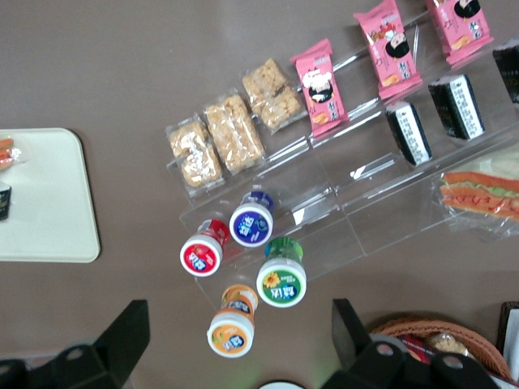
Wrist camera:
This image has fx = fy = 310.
To line the red-lidded bottle at (201, 256) up horizontally with the green gum at (281, 282) in the image, which way should it slide, left or right?
Options: left | right
right

To swap the red-lidded bottle at (201, 256) and the green gum at (281, 282), which way should someone at the camera slide the green gum at (281, 282), left or right?
Options: right | left
left

